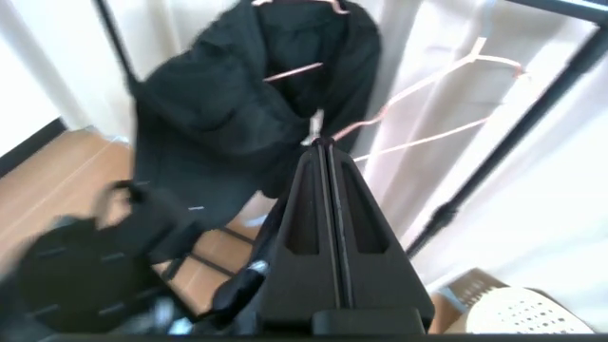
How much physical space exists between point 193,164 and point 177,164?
0.028 metres

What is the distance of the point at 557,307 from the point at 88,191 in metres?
1.963

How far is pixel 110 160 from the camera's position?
1606 mm

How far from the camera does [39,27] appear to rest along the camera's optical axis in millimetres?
1101

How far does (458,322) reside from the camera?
1107 millimetres

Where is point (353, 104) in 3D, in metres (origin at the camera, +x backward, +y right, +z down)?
(-0.656, 0.103, -0.143)

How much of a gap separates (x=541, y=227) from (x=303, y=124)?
0.673 metres

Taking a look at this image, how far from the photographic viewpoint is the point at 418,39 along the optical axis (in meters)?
0.547

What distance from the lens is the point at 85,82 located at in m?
1.270

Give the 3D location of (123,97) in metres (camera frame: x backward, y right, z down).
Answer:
(-1.226, -0.728, -0.302)

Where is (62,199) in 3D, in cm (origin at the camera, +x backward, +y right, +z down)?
(-144.9, -115.3, 12.9)

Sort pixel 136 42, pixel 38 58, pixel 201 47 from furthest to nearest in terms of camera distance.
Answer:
pixel 38 58 > pixel 136 42 > pixel 201 47

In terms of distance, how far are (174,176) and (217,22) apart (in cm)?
27.9

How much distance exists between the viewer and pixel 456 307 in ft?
4.227

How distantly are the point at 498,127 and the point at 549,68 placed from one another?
14.0 centimetres

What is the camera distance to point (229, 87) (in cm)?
46.4

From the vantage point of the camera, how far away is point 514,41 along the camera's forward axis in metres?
0.508

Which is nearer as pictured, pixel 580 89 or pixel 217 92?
pixel 217 92

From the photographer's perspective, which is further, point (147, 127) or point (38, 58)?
point (38, 58)

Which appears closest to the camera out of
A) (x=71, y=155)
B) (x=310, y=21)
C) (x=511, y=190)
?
(x=310, y=21)

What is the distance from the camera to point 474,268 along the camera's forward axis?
1076mm

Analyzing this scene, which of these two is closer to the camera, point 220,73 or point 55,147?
point 220,73

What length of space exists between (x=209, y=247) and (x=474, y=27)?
4.061 ft
